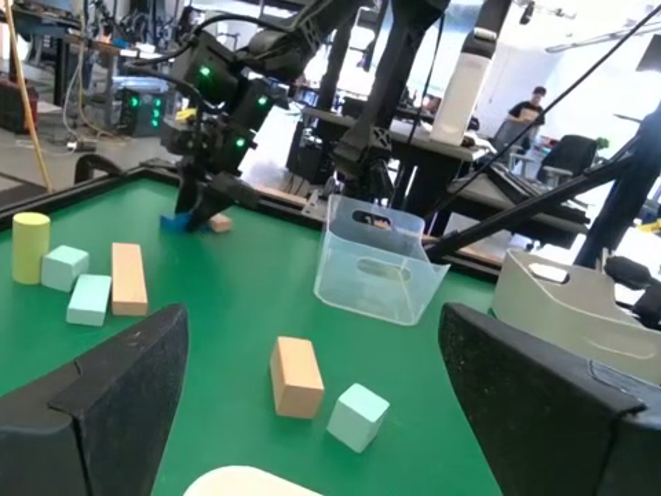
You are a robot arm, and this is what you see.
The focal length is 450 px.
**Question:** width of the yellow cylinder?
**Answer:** 2.9 centimetres

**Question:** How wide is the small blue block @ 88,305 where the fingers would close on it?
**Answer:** 2.9 centimetres

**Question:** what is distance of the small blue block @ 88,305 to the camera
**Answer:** 36.9 centimetres

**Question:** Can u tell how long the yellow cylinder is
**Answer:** 6.5 centimetres

